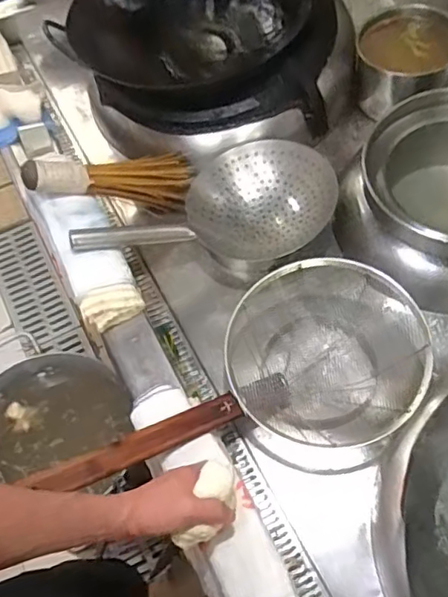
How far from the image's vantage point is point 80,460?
2.214ft

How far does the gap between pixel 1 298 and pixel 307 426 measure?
4.423 feet

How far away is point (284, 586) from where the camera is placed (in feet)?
2.127

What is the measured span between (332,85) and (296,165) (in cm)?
18.4

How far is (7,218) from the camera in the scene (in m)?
2.028

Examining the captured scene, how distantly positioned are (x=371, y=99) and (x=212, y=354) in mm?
616

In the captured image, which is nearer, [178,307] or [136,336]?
[136,336]

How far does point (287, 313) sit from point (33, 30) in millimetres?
911

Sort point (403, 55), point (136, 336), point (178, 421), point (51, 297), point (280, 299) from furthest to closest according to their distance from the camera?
point (51, 297), point (403, 55), point (280, 299), point (136, 336), point (178, 421)

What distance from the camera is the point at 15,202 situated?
2053mm

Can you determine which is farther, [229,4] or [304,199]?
[229,4]

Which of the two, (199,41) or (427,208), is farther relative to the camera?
(199,41)

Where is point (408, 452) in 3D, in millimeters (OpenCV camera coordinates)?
(247, 207, 736)

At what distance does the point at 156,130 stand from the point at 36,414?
1.901 feet

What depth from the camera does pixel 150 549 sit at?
141.6cm

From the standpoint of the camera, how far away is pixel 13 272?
189.2 cm

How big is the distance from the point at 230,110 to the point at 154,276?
1.067ft

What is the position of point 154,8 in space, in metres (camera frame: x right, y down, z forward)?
(-0.142, -0.586, 1.232)

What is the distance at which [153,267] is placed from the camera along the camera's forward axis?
1.040m

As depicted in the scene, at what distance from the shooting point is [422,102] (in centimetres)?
98.5

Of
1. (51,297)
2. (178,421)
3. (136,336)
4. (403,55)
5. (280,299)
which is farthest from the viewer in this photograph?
(51,297)

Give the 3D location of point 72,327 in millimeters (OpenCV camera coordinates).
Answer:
(-490, 100, 1821)

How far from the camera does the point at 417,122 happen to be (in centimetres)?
98.4
